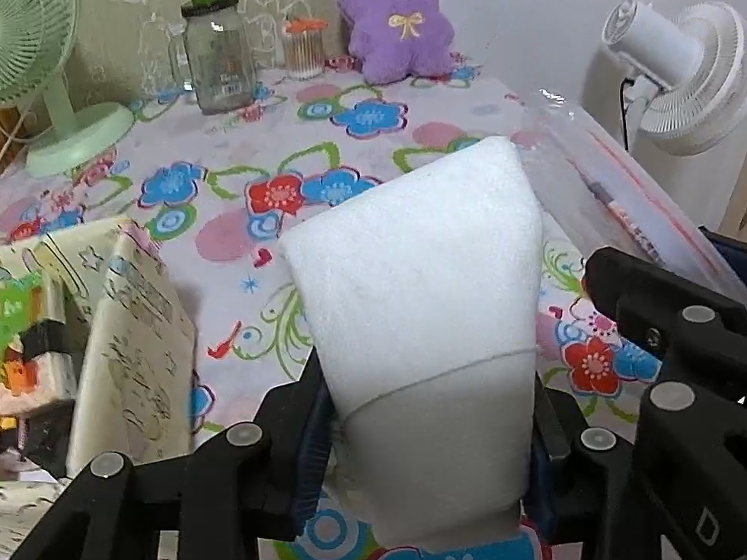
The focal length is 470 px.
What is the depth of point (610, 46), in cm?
66.0
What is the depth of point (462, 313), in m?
0.093
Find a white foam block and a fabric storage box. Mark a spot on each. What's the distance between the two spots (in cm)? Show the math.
White foam block: at (418, 276), depth ≈ 9.8 cm
Fabric storage box: at (135, 386), depth ≈ 16.4 cm
Gap across the image ≈ 13.2 cm
Depth gap = 16.4 - 9.8 = 6.6 cm
Straight-line distance = √(gap across the image² + depth gap²) = √(13.2² + 6.6²) = 14.8 cm
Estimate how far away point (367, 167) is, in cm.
42.0
